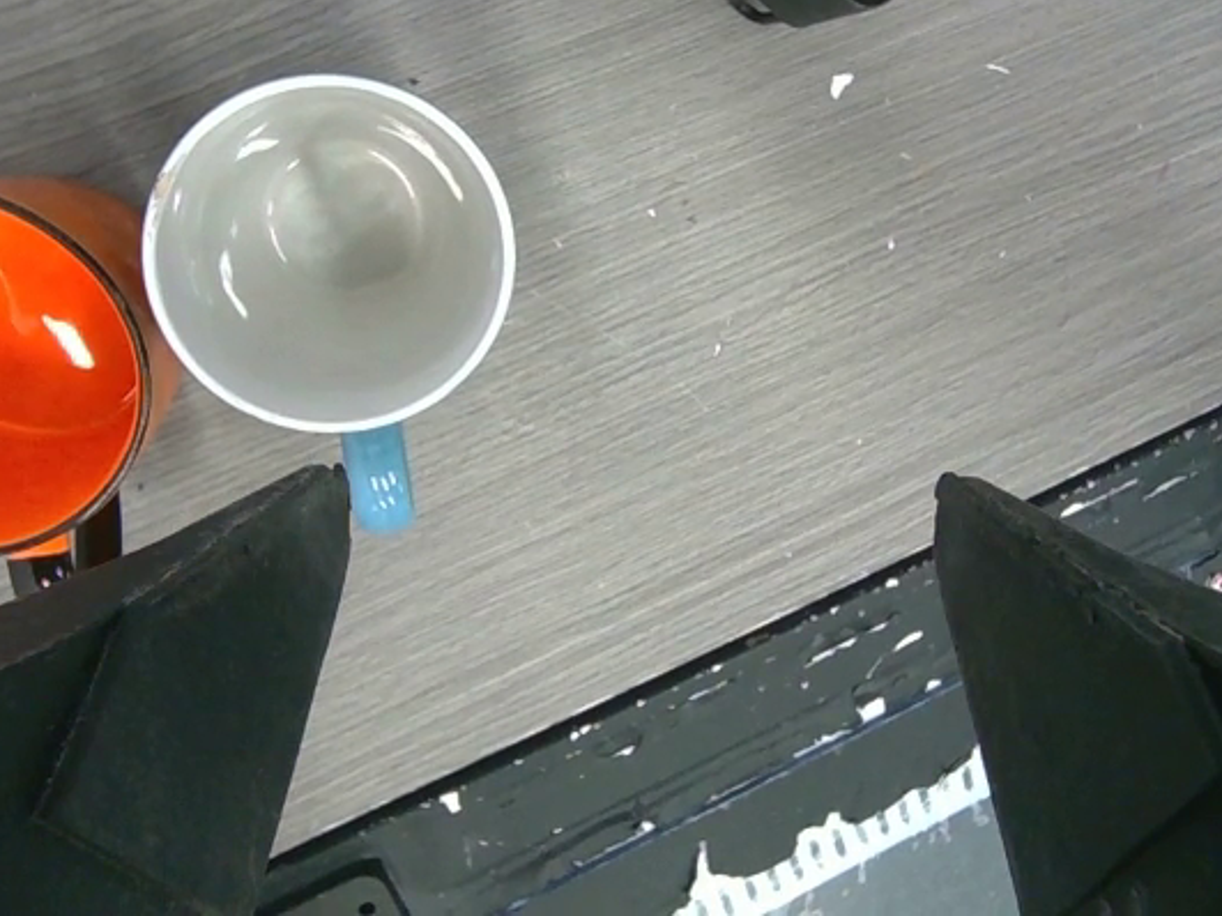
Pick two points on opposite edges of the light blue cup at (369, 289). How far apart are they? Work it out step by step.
True span ≈ 8.0 cm
Endpoints: (192, 131), (467, 377)
Apparent span = √((467 − 192)² + (377 − 131)²) = 369 px
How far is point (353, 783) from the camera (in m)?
0.371
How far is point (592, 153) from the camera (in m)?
0.340
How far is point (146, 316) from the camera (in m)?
0.243
